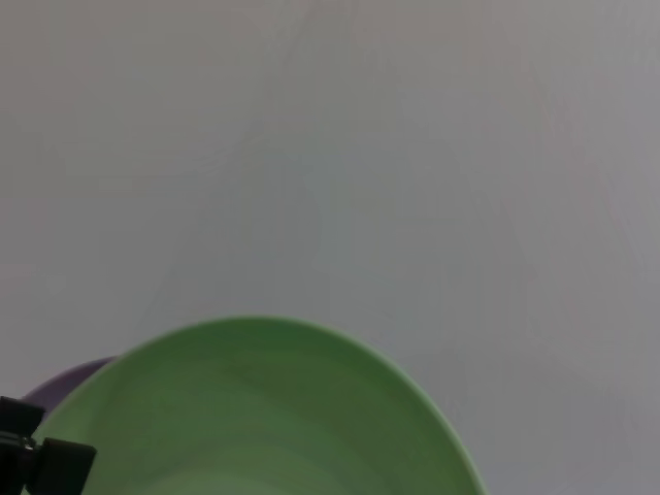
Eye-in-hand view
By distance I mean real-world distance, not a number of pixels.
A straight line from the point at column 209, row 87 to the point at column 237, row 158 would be 91 millimeters long.
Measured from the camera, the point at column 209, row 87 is 685 millimeters away.
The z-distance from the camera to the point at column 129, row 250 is 649 millimeters.
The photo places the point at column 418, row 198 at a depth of 609 millimeters.
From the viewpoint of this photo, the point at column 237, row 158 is 660 millimeters away.
